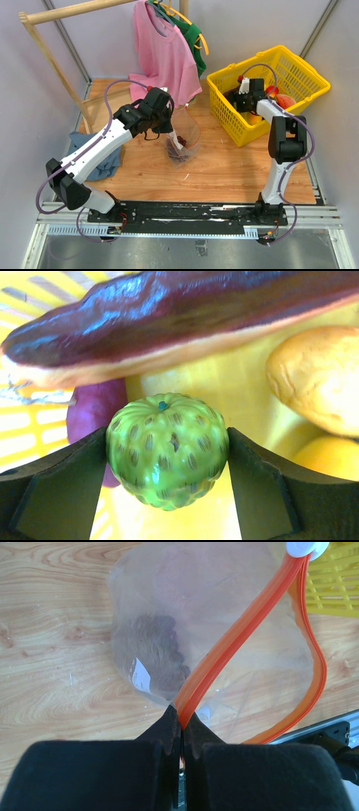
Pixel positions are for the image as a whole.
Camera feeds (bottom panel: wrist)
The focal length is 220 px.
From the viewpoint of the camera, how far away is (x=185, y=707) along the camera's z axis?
116 mm

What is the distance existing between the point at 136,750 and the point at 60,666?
331 mm

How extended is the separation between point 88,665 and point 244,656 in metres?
0.268

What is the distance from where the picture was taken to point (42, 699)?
31.8cm

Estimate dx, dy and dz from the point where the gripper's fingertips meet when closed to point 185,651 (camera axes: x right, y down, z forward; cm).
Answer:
(0.6, -6.3, 21.6)

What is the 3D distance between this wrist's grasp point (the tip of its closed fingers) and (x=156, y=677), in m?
0.210

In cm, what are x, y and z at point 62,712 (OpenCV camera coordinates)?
(-18.4, 5.2, 33.0)

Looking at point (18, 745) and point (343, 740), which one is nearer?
point (18, 745)

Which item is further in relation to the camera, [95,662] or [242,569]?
[242,569]

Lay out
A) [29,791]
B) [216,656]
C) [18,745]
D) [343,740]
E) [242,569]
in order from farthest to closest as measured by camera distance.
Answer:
[343,740]
[242,569]
[18,745]
[216,656]
[29,791]

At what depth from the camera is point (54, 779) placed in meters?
0.031

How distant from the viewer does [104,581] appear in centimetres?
31.0

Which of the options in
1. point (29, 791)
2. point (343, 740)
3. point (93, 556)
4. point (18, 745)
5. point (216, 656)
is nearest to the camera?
point (29, 791)

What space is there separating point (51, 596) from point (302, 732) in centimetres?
55.0

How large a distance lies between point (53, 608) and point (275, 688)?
41.1cm

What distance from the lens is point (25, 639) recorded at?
296 millimetres

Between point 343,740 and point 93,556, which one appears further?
point 343,740

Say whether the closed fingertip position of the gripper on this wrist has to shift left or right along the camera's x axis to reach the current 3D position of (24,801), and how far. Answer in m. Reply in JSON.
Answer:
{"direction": "left", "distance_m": 0.020}

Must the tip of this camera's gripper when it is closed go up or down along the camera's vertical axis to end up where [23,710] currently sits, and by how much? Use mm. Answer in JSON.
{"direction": "down", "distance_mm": 28}

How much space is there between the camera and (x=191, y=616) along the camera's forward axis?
36.1cm

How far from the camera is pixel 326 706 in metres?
0.502

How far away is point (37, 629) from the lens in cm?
29.8

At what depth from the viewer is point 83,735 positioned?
348mm

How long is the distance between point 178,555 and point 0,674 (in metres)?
0.305

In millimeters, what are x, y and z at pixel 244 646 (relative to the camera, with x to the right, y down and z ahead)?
(113, -59, 401)

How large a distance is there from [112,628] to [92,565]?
0.290 ft

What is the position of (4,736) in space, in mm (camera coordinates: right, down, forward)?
(-258, 85, 314)
